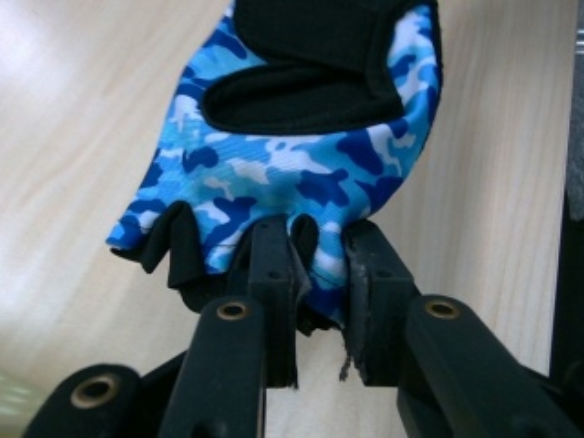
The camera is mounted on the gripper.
depth from camera for the surface at (161, 108)
Answer:
It's about 23.1 centimetres away.
What is the distance between the surface at (553, 269) and the surface at (176, 349), measured point to point?
Answer:
Best guess: 14.4 centimetres.
Could you estimate how far the surface at (417, 201) is from the camera?
Answer:
The depth is 16.6 centimetres.
